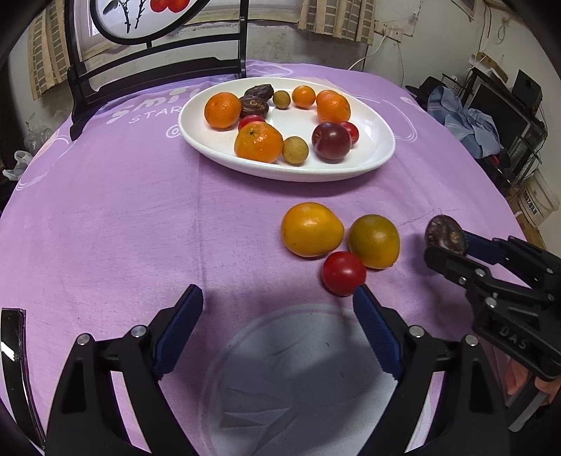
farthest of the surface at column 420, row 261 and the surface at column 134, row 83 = The surface at column 134, row 83
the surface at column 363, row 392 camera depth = 10.1 cm
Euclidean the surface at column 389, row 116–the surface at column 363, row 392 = 38.7 cm
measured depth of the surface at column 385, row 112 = 30.6 cm
